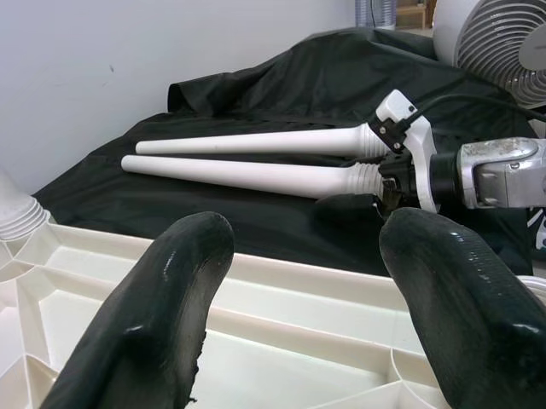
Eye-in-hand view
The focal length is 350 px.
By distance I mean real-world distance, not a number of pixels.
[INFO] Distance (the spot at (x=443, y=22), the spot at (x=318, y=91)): 0.257 meters
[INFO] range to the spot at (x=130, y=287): 0.064 meters
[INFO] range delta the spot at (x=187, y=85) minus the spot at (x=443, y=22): 0.121 meters
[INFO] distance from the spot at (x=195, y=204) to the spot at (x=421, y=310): 0.406 meters
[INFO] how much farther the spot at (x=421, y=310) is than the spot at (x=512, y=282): 0.020 meters
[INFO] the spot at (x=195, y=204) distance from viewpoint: 0.461 meters
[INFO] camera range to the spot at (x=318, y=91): 0.647 meters
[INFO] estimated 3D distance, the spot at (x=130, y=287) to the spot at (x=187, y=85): 0.757 meters
